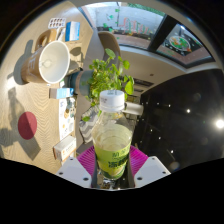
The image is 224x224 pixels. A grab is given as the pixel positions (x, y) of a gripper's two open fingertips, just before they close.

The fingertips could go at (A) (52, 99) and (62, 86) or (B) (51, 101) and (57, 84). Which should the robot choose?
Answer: B

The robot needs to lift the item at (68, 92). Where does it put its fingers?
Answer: [[57, 81], [58, 102]]

